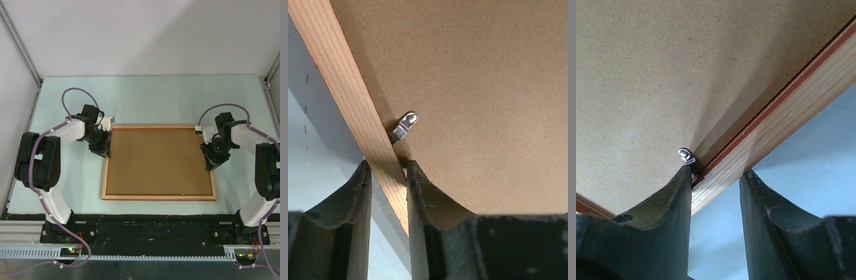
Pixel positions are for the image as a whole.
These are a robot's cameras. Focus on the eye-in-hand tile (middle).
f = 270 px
(1) How much more must the gripper move forward for its fingers to be level with the small metal clip at (406, 123) in cm? A rough figure will do.
Solution: 1 cm
(2) How far must I translate sideways so my jaws align with the wooden rail at (341, 77) in cm? A rough figure will do.
Solution: left: 2 cm
(3) Is the arm lined up on the small metal clip at (406, 123), give or take 0.99 cm? (Y/N)
Solution: N
